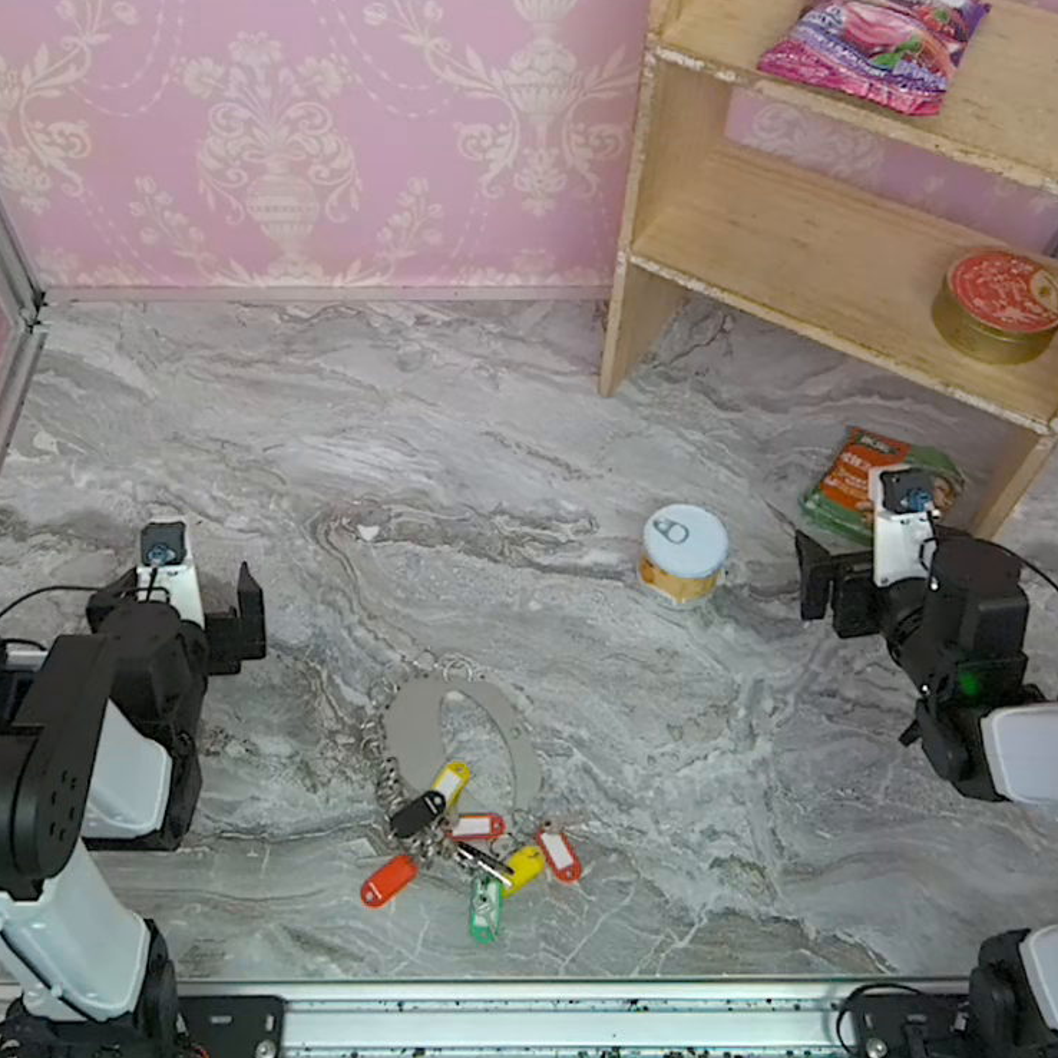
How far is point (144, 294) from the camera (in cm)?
126.4
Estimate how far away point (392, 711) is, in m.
0.913
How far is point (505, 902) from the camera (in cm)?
81.4
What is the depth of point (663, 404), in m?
1.137
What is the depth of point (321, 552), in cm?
101.6
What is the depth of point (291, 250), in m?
1.226
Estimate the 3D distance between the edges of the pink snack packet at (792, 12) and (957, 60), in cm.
12.3
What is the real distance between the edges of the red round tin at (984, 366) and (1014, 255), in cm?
10.2
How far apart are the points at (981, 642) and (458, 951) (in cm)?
43.9
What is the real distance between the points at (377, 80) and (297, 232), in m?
0.221
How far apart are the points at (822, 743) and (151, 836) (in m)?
0.543
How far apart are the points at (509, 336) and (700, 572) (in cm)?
37.9
